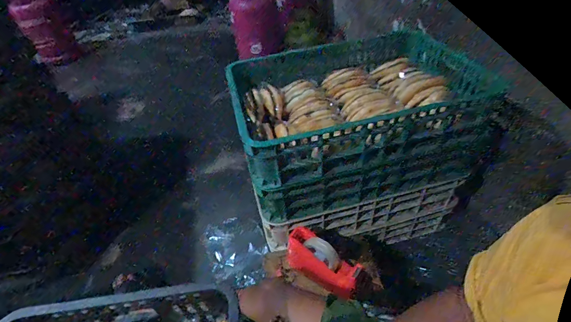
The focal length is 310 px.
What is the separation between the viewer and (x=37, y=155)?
0.937m

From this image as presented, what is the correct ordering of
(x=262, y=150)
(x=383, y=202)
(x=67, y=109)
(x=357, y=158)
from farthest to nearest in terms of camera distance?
(x=67, y=109) > (x=383, y=202) > (x=357, y=158) > (x=262, y=150)

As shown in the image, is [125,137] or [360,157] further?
[125,137]

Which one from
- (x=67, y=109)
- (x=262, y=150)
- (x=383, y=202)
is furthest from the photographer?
(x=67, y=109)

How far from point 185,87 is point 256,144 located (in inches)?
16.07

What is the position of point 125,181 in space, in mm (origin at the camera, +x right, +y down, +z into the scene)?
(-547, 68, 1047)

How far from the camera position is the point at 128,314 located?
1.878 ft

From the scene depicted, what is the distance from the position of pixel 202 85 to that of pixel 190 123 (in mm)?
148

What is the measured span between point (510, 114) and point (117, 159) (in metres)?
1.126

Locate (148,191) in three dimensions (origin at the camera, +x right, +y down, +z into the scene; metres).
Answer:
(-0.479, 0.106, 1.071)

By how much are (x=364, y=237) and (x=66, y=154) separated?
968 mm

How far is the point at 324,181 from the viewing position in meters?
0.744

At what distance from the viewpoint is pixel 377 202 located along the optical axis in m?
0.837

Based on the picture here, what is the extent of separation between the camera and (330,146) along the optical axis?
0.669 metres

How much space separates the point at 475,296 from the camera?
1.146 ft

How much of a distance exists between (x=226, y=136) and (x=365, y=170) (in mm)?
464

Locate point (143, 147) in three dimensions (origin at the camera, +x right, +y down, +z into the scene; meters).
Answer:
(-0.473, -0.046, 1.018)

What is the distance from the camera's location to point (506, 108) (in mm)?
694

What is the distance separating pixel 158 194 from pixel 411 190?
32.51 inches

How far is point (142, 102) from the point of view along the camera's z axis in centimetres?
95.9

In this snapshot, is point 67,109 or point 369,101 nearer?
point 369,101

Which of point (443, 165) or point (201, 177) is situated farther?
point (201, 177)

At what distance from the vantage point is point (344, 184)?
2.529ft
